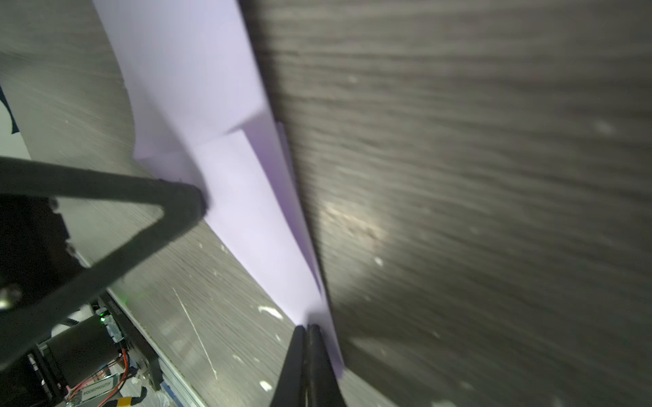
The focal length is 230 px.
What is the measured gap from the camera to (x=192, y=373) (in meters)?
0.218

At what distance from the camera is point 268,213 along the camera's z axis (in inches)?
3.39

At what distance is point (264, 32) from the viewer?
0.207ft

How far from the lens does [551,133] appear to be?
4.1 centimetres

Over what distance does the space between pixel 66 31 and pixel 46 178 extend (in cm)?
12.5

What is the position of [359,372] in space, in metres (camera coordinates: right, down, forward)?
(0.018, 0.060, 0.087)

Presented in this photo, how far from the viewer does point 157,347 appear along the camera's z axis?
0.261 m

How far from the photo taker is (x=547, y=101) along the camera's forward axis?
40 mm

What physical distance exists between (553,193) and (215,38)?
0.290 feet

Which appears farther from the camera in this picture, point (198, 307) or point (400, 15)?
point (198, 307)

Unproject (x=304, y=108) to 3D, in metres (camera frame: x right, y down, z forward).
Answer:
(-0.002, -0.026, 0.065)

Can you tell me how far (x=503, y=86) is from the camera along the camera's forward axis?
1.67 inches

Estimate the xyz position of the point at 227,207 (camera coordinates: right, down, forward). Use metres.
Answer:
(-0.037, 0.001, 0.099)

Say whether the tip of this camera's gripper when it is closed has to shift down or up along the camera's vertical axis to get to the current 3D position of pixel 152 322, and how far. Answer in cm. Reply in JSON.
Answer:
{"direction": "down", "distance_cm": 6.4}

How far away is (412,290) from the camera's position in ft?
0.214

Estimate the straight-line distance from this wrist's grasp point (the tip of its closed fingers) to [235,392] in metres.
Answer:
0.120

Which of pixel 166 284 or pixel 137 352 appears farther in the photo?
pixel 137 352

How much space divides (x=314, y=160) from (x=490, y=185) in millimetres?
43

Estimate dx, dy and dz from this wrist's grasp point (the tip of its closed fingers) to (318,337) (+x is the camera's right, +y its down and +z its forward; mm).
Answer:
(3, -6, -12)

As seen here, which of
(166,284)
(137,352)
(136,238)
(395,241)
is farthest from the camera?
(137,352)

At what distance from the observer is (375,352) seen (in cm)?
8.0

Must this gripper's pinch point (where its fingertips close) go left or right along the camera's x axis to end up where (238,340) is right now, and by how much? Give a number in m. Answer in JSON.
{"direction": "left", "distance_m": 0.044}

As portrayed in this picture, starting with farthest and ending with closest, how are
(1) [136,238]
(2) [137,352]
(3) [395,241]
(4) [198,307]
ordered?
(2) [137,352] > (4) [198,307] > (1) [136,238] > (3) [395,241]

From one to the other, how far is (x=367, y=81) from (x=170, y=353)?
0.983 feet

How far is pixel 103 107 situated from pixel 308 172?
0.508 feet

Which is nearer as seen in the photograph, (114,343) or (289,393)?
(289,393)
